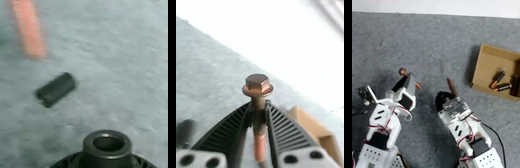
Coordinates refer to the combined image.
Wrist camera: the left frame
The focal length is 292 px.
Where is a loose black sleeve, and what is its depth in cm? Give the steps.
Location: (56, 88)
Edges: (41, 100), (73, 77)
Size in pixels = √((73 - 41)² + (100 - 77)²) = 39 px
Physical size ≈ 3.4 cm
Depth = focal length × physical size / size in pixels = 292 × 3.4 / 39 = 25.5 cm
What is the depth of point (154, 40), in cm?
34.3
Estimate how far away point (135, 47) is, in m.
0.325
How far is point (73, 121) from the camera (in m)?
0.236
